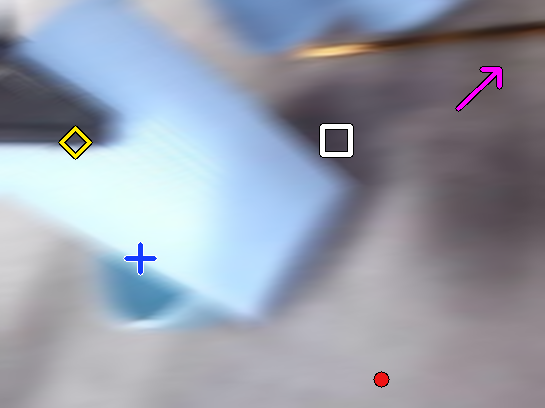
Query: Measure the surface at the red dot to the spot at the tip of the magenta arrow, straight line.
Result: About 0.137 metres
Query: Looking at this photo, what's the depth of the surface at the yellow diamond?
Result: About 0.238 metres
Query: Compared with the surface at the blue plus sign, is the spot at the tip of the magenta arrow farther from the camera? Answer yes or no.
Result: Yes
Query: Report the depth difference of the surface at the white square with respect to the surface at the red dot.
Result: About 0.073 metres
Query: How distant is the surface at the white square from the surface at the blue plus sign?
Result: About 0.162 metres
